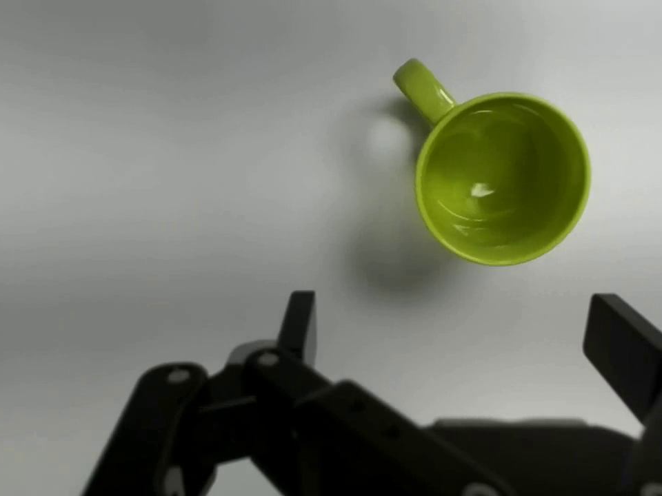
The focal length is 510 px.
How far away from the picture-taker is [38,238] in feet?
1.327

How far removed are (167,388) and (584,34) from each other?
12.54 inches

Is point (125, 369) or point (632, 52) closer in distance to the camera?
point (632, 52)

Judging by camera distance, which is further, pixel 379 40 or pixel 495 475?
pixel 379 40

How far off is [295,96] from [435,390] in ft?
0.785

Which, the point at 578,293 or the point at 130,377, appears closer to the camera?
the point at 578,293

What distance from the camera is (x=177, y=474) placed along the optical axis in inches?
3.36

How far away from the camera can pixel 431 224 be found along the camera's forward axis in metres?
0.267

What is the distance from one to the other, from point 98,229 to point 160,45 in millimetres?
144

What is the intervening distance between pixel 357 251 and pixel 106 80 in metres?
0.212

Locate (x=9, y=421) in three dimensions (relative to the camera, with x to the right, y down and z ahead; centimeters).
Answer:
(-28.0, 15.2, 45.8)

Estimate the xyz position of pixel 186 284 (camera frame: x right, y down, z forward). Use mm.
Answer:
(-110, 28, 395)

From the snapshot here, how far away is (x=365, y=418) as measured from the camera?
8.9 centimetres

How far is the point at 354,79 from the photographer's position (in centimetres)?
33.4

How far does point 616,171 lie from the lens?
1.057ft

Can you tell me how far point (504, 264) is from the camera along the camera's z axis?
25.7cm

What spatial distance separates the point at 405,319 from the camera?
0.373 m

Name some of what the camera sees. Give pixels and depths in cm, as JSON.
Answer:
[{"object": "mug", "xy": [502, 178], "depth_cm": 33.3}]
